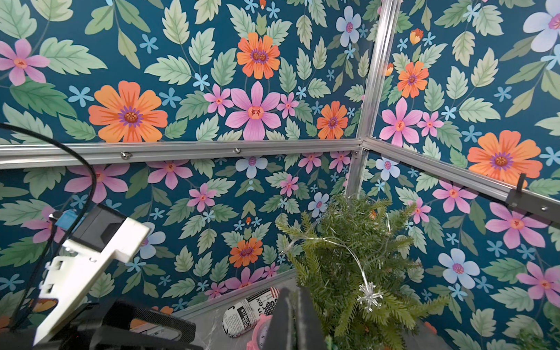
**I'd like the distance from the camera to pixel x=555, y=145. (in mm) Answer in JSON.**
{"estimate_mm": 396}

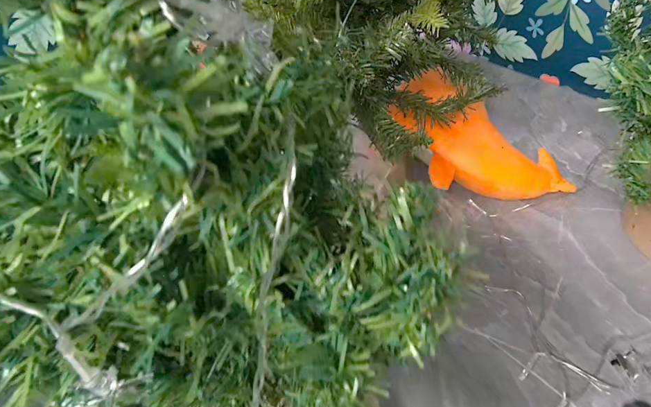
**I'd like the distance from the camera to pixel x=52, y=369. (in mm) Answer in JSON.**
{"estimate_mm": 144}

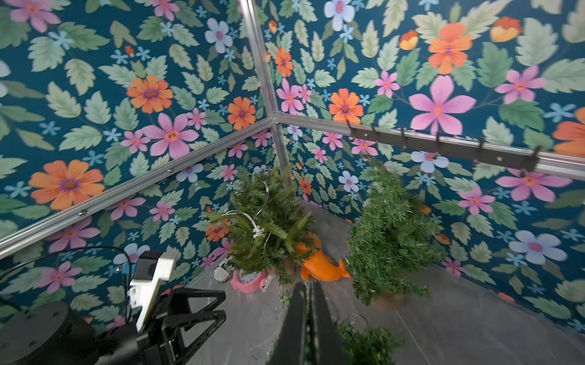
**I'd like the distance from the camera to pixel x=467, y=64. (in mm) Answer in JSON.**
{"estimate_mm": 399}

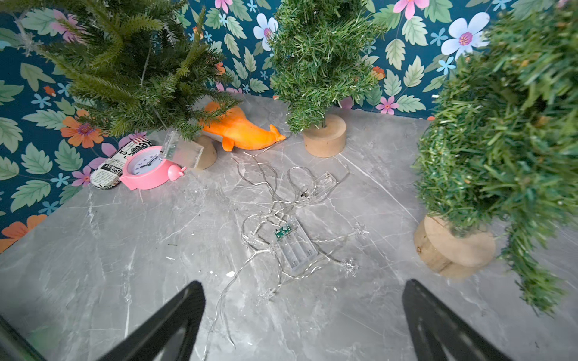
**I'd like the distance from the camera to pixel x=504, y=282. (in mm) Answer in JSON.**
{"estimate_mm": 301}

